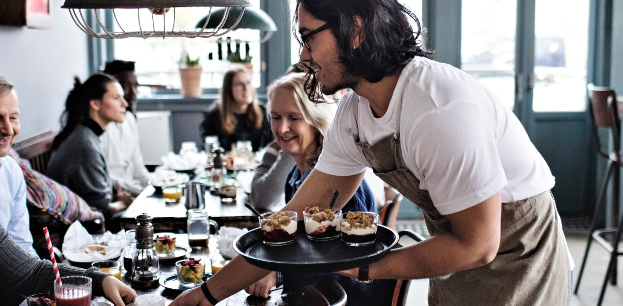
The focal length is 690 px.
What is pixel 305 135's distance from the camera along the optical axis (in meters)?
2.70

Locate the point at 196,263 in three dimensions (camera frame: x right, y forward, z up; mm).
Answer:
(-335, 2019, -323)

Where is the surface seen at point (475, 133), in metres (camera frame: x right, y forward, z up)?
(0.30, 1.27, 0.04)

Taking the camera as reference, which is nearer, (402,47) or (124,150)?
(402,47)

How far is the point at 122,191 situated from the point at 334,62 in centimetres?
297

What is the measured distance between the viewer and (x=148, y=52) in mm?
6115

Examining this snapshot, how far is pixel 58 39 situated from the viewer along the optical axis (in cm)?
491

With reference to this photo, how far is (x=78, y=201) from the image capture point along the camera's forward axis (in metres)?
3.18

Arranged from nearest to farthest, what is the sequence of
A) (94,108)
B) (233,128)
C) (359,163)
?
(359,163), (94,108), (233,128)

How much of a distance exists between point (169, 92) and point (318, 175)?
4603 millimetres

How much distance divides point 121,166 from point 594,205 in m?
3.91

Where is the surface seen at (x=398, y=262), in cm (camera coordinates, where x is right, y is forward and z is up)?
(18, 138, -22)

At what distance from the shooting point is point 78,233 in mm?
2389

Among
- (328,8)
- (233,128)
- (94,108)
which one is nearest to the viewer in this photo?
(328,8)

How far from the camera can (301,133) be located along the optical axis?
2.69m

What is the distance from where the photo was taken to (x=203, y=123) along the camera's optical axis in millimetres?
5067

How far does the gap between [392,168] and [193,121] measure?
459cm

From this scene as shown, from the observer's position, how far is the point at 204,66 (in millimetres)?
6156

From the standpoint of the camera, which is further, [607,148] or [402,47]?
[607,148]

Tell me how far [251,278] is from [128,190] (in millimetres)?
2824

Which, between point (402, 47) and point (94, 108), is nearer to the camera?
point (402, 47)

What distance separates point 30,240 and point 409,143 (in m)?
1.92

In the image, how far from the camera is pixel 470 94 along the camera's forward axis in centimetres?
132
